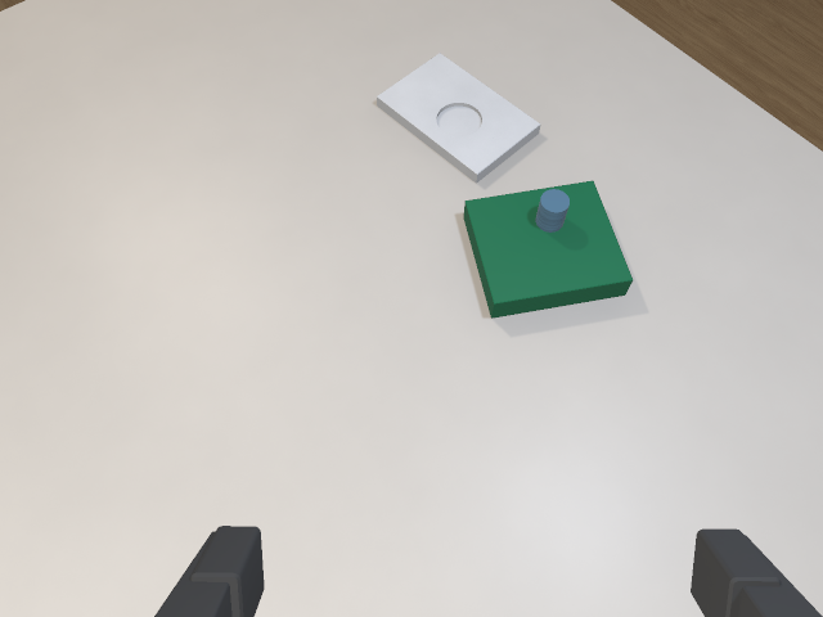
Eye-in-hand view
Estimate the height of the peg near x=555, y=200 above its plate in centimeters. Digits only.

2

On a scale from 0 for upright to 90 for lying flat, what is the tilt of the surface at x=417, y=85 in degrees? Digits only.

90

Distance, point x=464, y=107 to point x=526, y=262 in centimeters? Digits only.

15

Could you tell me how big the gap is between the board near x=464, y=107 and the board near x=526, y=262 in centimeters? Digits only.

3

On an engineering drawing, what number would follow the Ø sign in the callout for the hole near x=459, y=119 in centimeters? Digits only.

3

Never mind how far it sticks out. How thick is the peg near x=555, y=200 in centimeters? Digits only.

2

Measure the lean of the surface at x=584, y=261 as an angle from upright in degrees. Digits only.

90

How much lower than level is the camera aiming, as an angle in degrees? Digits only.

61

